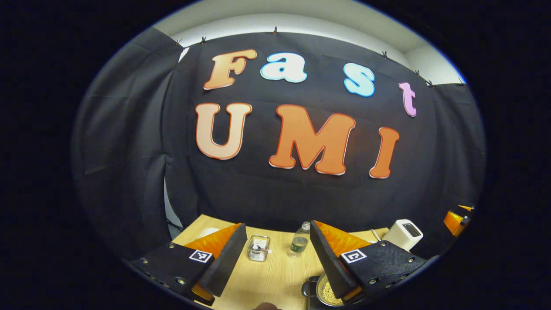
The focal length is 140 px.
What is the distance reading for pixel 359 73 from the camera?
38.3cm

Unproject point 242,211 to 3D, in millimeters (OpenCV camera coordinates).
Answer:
(-169, 325, 639)

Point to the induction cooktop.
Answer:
(311, 302)

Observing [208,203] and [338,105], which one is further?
[208,203]

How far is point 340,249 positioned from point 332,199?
1.898 ft

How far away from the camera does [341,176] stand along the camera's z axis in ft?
1.784

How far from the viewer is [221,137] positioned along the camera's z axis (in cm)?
54.5

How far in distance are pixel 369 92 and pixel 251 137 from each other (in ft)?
1.738

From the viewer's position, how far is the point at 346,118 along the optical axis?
1.523ft

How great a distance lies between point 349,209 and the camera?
583 millimetres

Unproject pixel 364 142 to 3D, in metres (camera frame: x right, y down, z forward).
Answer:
(0.365, -0.059, 0.490)

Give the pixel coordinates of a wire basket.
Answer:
(257, 247)

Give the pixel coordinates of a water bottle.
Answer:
(297, 243)

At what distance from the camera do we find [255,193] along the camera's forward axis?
604 millimetres

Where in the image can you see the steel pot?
(328,291)

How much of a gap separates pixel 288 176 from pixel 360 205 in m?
0.424

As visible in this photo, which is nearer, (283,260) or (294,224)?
(283,260)

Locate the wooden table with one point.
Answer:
[276,277]

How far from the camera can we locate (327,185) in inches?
22.09

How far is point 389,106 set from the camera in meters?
0.421

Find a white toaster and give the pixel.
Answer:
(403, 233)

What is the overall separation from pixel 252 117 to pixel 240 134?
86 mm
